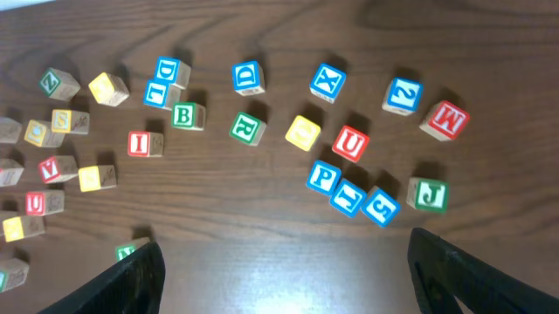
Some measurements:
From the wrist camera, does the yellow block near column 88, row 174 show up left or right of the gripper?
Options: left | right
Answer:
left
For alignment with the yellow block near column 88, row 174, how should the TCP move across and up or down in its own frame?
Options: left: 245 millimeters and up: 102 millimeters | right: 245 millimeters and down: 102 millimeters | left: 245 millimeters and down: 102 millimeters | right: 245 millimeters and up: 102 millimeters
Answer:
left: 245 millimeters and down: 102 millimeters
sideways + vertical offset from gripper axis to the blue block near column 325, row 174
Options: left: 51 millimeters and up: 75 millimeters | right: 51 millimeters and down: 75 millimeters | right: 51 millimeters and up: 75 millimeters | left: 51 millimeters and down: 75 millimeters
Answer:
right: 51 millimeters and down: 75 millimeters
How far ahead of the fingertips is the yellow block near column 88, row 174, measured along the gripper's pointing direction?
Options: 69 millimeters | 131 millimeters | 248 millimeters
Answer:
248 millimeters
